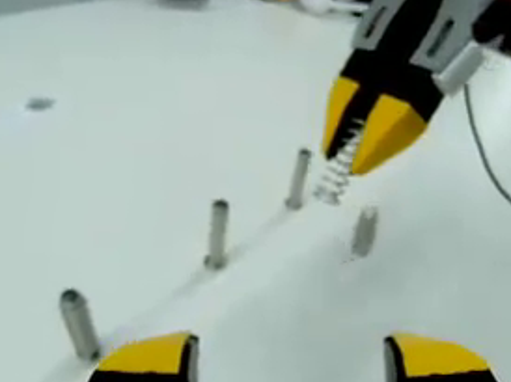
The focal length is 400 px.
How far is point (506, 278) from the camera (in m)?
0.317
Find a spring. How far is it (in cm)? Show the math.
Pixel: (334, 181)
Opposite edges: (325, 202), (359, 121)
Span in pixels = √((359 - 325)² + (202 - 121)²) = 88 px
Physical span ≈ 5.0 cm
Depth = focal length · physical span / span in pixels = 400 · 5.0 / 88 = 22.7 cm
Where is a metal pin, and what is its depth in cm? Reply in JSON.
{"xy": [77, 315], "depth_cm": 16.9}
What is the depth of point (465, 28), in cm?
18.5
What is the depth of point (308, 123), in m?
0.516
